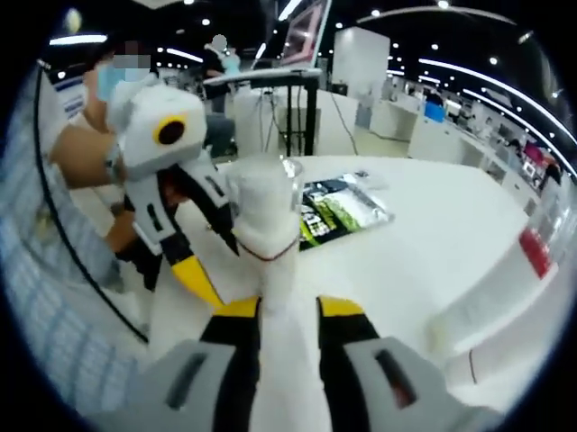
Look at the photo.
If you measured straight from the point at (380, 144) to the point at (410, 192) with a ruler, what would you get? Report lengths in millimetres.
2826
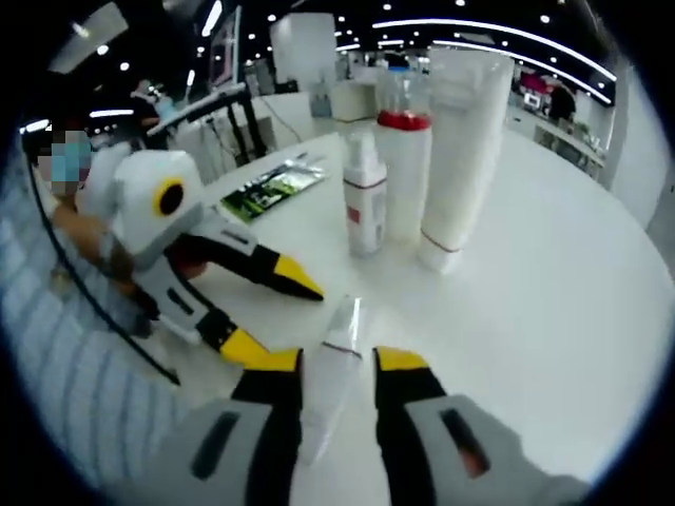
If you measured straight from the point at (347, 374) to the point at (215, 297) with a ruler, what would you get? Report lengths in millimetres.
151
